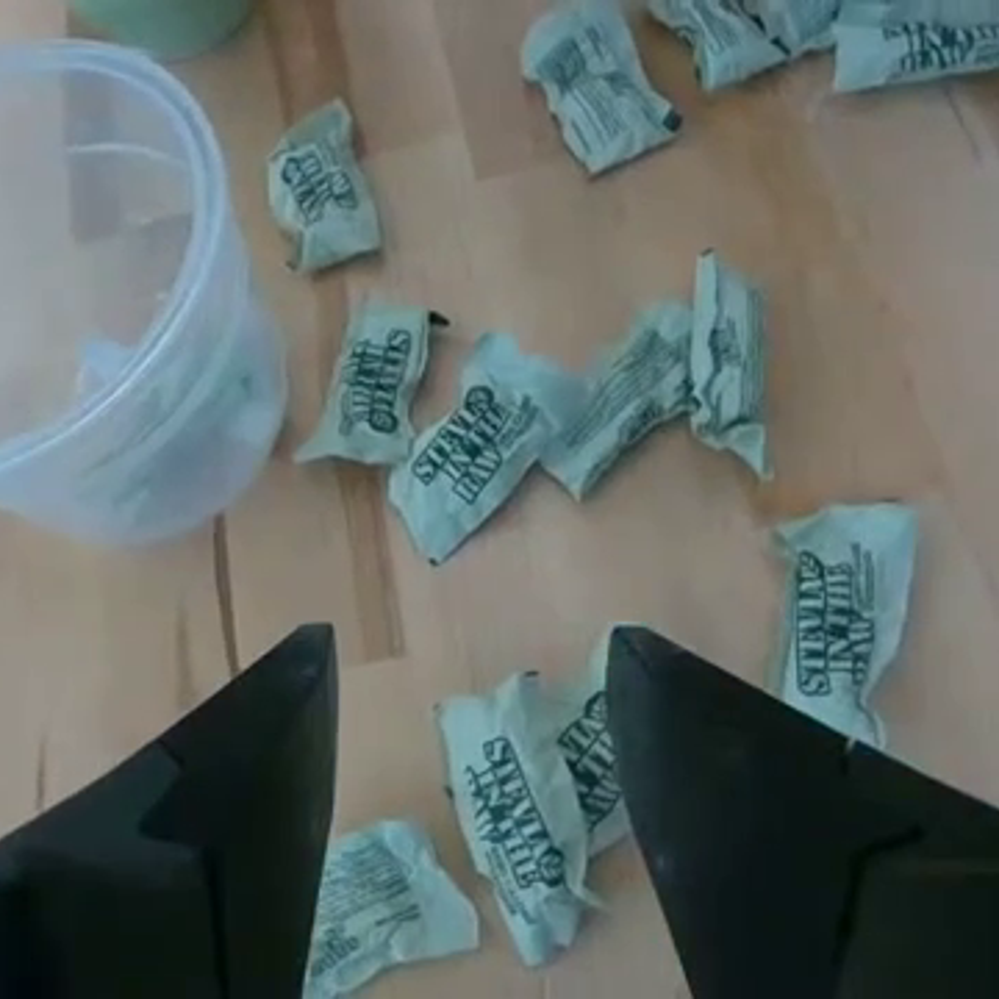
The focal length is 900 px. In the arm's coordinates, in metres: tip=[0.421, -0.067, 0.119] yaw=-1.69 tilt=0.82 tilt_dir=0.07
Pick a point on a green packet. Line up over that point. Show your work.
Green packet: at (320, 195)
Where the gripper would land: (528, 789)
Error right in the image ≈ -0.049 m
Error up in the image ≈ 0.173 m
Image right, in the arm's axes = (cos(yaw), sin(yaw)) = (cos(-1.69), sin(-1.69)) = (-0.119, -0.993)
Image up, in the arm's axes = (-sin(yaw), cos(yaw)) = (0.993, -0.119)
Move = error right · image right + error up · image up = -0.049 · (-0.119, -0.993) + 0.173 · (0.993, -0.119) = (0.178, 0.028) m
Target = tip + move = (0.421, -0.067) + (0.178, 0.028) = (0.599, -0.039) m
Distance to move = √(0.178² + 0.028²) = 0.180 m
Lined up already (within 0.02 m)? 0.180 ≥ 0.02, so no
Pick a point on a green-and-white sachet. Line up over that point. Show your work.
Green-and-white sachet: at (850, 542)
Where the gripper would land: (528, 789)
Error right in the image ≈ 0.075 m
Error up in the image ≈ 0.051 m
Image right, in the arm's axes = (cos(yaw), sin(yaw)) = (cos(-1.69), sin(-1.69)) = (-0.119, -0.993)
Image up, in the arm's axes = (-sin(yaw), cos(yaw)) = (0.993, -0.119)
Move = error right · image right + error up · image up = 0.075 · (-0.119, -0.993) + 0.051 · (0.993, -0.119) = (0.042, -0.081) m
Target = tip + move = (0.421, -0.067) + (0.042, -0.081) = (0.463, -0.148) m
Distance to move = √(0.042² + (-0.081)²) = 0.091 m
Lined up already (within 0.02 m)? 0.091 ≥ 0.02, so no
